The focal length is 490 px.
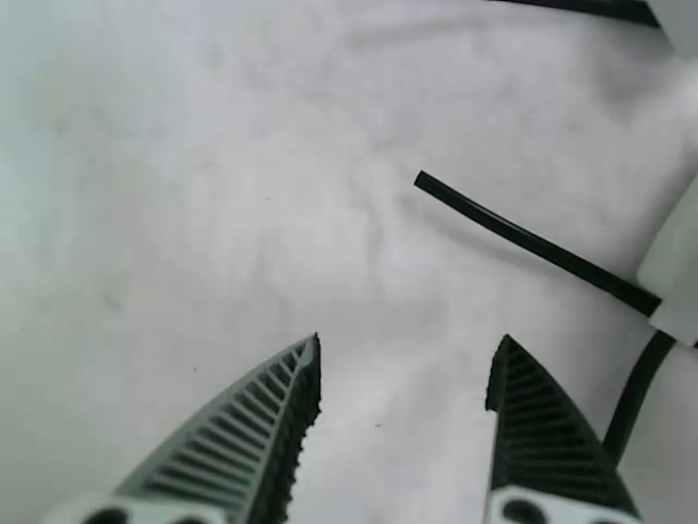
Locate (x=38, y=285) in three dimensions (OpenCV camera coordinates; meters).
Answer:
(-0.087, 0.009, 0.145)

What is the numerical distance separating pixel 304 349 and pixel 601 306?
0.077m

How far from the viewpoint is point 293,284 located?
0.447 ft

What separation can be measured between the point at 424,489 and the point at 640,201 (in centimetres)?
9.5

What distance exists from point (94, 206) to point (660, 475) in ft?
0.562

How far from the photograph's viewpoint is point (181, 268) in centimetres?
13.9

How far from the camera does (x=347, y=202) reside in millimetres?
132

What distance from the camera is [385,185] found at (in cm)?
13.0

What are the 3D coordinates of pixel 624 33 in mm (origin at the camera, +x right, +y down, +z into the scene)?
(70, -54, 121)

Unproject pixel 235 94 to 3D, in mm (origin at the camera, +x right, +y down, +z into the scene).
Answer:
(-27, -43, 132)

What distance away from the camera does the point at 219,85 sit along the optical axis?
0.133 metres

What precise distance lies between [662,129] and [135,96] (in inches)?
5.35

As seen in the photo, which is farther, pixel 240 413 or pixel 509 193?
pixel 509 193

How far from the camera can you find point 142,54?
0.134m

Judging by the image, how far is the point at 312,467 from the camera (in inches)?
5.55

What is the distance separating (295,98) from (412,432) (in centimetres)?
9.6

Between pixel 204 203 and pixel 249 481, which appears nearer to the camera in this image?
pixel 249 481

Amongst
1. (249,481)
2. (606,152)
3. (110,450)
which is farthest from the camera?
(110,450)

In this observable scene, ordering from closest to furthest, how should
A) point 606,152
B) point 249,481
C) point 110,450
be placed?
1. point 249,481
2. point 606,152
3. point 110,450

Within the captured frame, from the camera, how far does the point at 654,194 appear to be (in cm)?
12.4

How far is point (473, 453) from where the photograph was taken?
0.136 metres

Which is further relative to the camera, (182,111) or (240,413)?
(182,111)

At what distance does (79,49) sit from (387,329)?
0.114 metres
